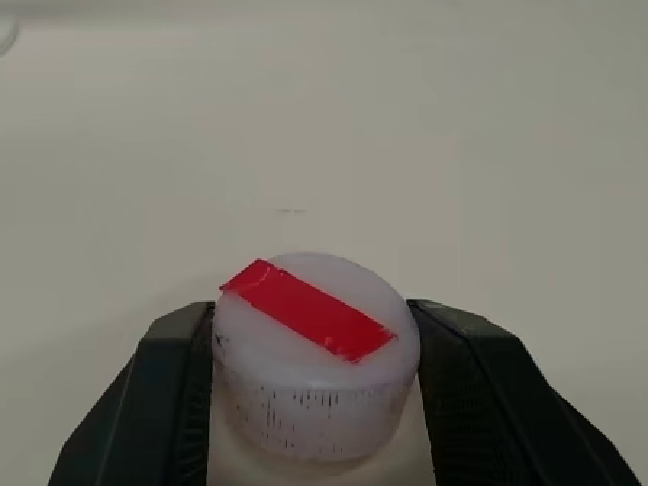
[request] Test: the white cap near x=310, y=354 width greater than 20 mm?
[reply] yes
[request] At what distance from the camera does the white cap near x=310, y=354 appear? Use mm.
[reply] 86 mm
